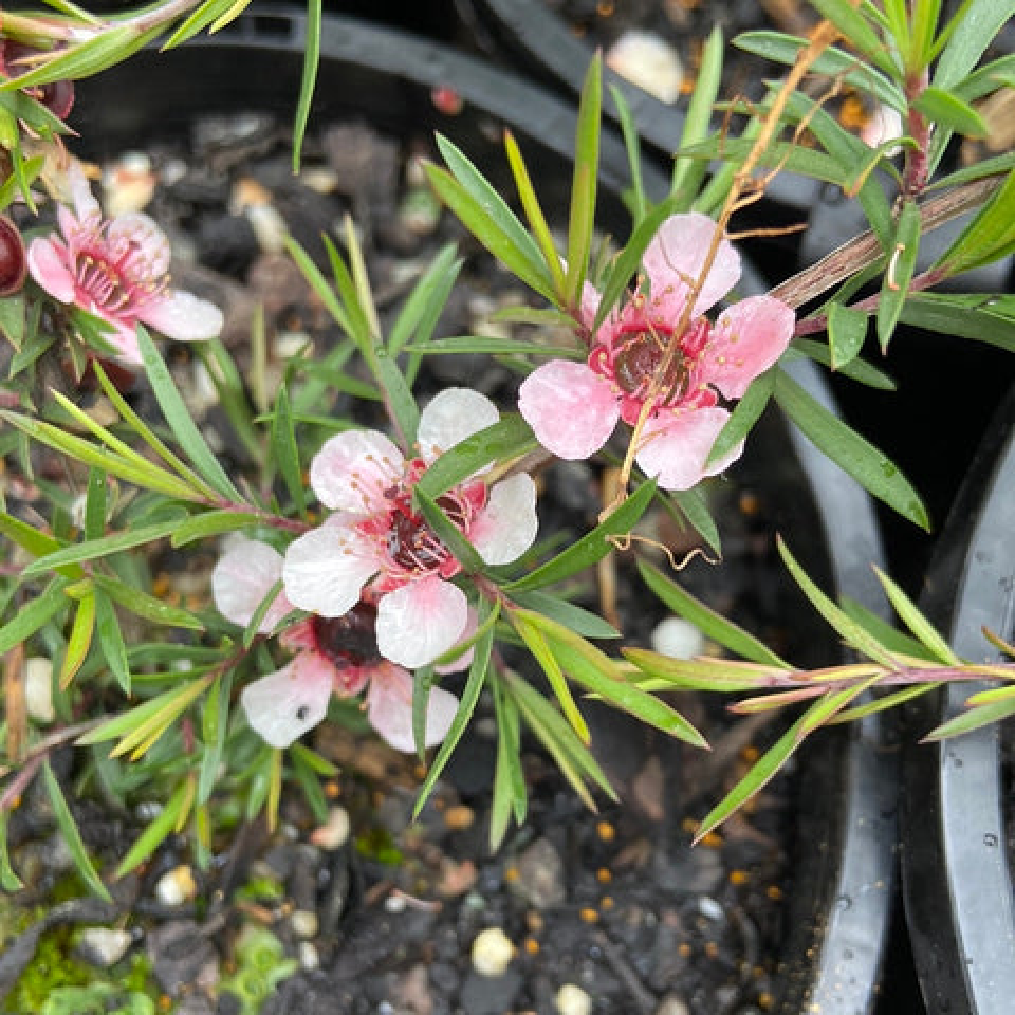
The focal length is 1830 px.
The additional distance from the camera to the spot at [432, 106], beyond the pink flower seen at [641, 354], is 7.7 cm.
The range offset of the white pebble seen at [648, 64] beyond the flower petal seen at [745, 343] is 11.2 cm.
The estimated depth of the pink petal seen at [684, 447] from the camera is 15.7 cm.
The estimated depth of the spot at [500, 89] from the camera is 23.4 cm.
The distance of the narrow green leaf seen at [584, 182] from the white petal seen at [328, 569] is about 4.5 cm.
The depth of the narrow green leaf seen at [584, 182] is 14.4 cm.
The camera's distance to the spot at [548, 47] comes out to 23.6 cm.
